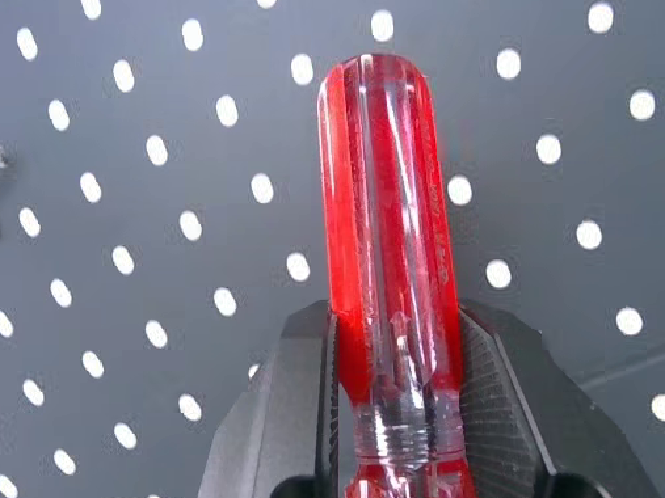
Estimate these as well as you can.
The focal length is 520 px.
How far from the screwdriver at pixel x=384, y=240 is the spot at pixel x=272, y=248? I'd say 0.052 m.
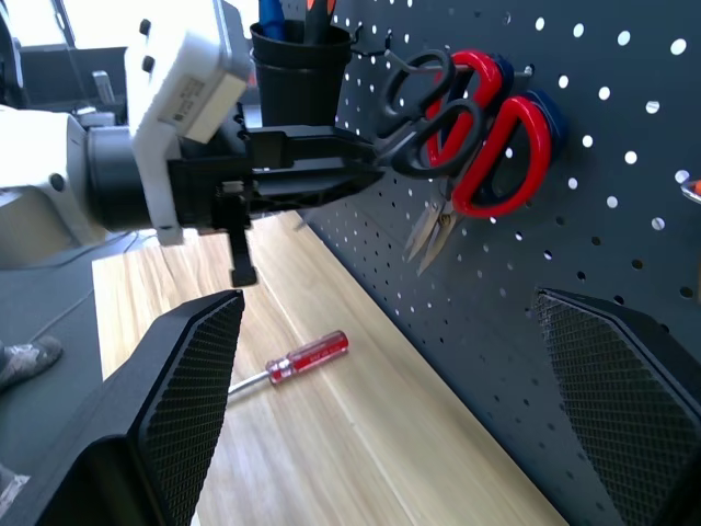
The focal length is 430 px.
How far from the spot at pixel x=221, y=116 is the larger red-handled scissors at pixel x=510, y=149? I'd say 0.167 m.
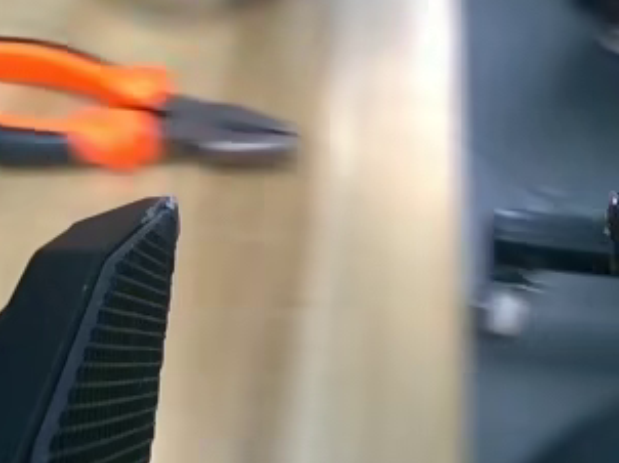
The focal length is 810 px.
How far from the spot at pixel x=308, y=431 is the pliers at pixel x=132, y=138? I'd say 0.124 m.
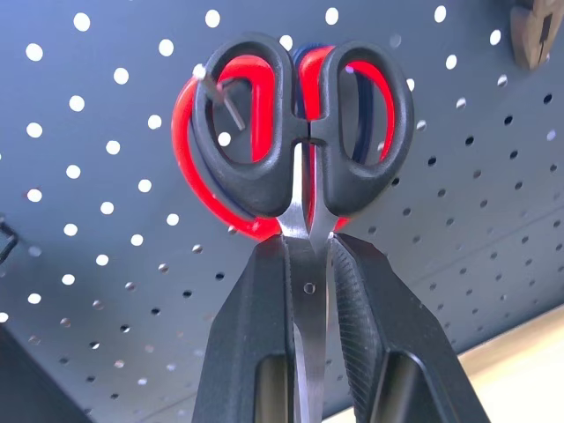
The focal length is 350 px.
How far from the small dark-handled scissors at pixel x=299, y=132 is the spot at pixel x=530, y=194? I'd say 0.207 m.
